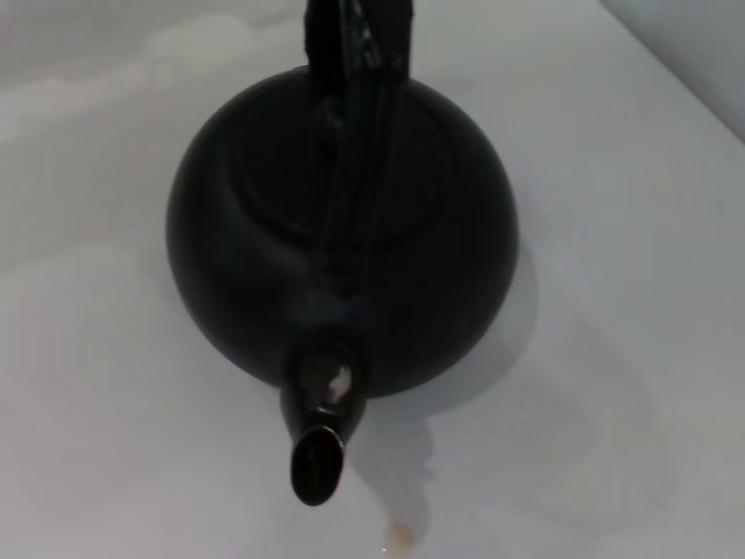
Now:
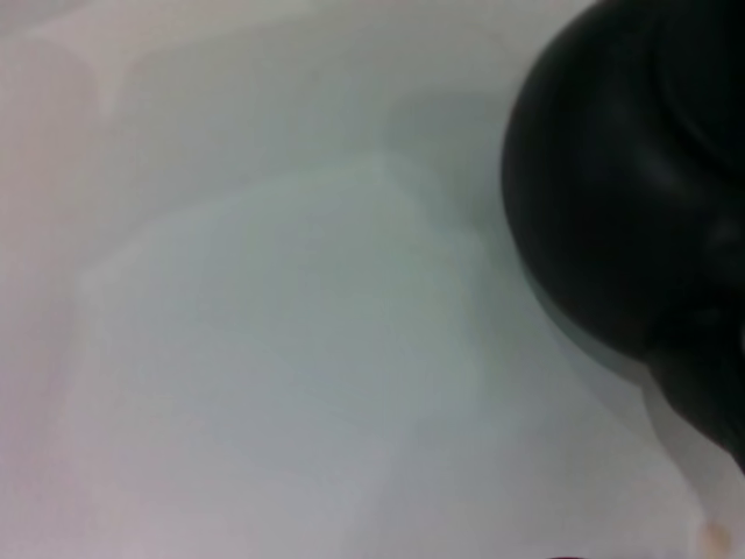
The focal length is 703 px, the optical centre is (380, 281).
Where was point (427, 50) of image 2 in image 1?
[141, 161]
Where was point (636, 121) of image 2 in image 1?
[226, 209]
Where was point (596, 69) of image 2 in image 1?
[200, 171]
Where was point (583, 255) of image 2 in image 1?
[218, 320]
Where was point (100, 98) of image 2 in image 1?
out of view
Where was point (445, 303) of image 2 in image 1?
[160, 378]
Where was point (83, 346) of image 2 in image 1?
out of view
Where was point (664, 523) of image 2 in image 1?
[355, 533]
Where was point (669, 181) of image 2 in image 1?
[254, 252]
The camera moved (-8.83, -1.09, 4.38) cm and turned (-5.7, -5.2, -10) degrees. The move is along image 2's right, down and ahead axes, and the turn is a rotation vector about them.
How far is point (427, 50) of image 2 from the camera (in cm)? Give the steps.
Same point in image 1: (141, 161)
Lens distortion: small
With the camera's turn undone = (141, 161) rotated by (5.7, 5.2, 10) degrees = (235, 57)
Disparity in x = 235 - 427 = -192 px
Pixels from centre = 235 - 380 = -145 px
Depth = (focal length * move right - pixels from centre * move ahead) / disparity = (703 * (-8.83) - (-145) * 4.38) / (-192) = (-6207.49 - (-635.1)) / (-192) = -5572.39 / (-192) = 29.0 cm
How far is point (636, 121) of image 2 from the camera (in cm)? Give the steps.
Same point in image 1: (226, 209)
Lens distortion: small
With the camera's turn undone = (226, 209) rotated by (5.7, 5.2, 10) degrees = (310, 119)
Disparity in x = 310 - 636 = -326 px
Pixels from centre = 310 - 380 = -70 px
Depth = (focal length * move right - pixels from centre * move ahead) / disparity = (703 * (-8.83) - (-70) * 4.38) / (-326) = (-6207.49 - (-306.6)) / (-326) = -5900.89 / (-326) = 18.1 cm
